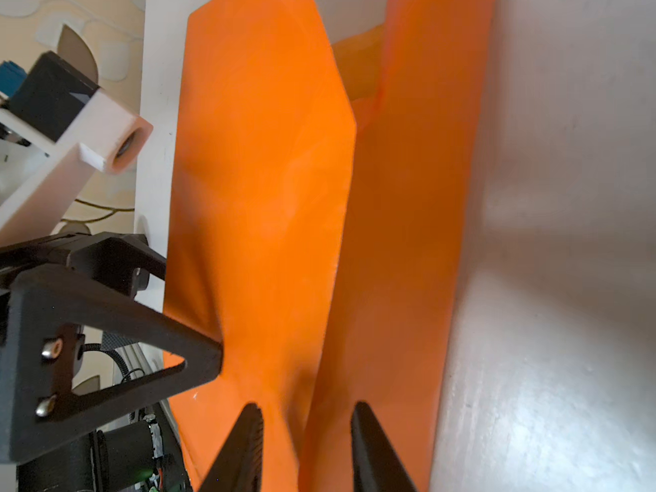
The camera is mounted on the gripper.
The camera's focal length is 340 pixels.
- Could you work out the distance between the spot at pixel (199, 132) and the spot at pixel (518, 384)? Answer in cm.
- 16.2 centimeters
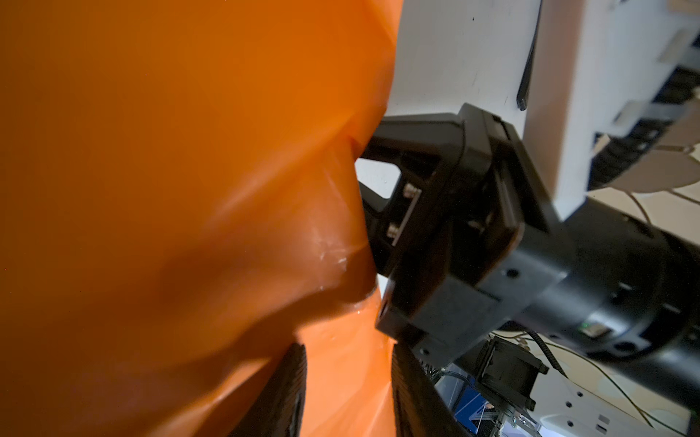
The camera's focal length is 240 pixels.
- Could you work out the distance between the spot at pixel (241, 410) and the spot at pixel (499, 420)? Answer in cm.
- 41.3 centimeters
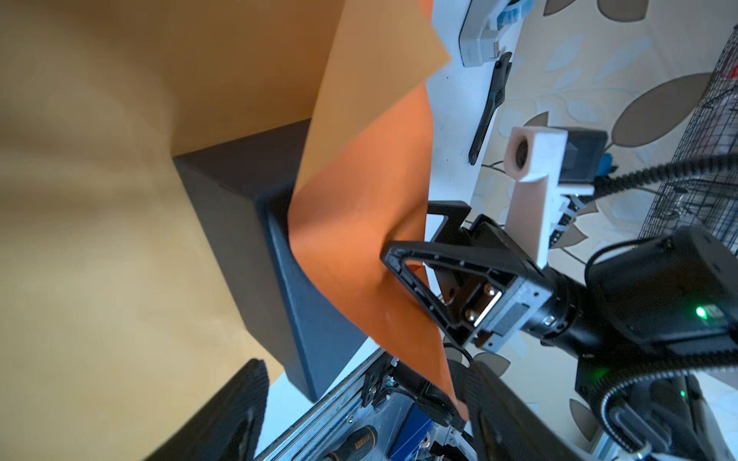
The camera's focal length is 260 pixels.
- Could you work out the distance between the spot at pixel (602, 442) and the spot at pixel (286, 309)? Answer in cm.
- 80.1 centimeters
